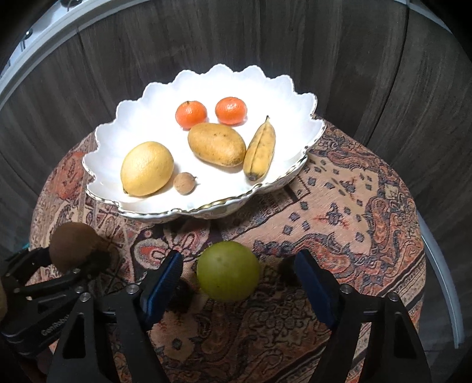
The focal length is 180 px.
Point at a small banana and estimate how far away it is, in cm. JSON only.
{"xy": [259, 153], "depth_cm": 17.0}
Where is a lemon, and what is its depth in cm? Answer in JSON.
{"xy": [148, 166], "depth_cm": 15.6}
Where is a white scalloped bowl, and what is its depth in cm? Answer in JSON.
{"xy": [148, 118], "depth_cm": 24.3}
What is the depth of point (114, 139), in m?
0.202
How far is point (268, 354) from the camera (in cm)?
10.9
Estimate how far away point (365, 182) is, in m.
0.190
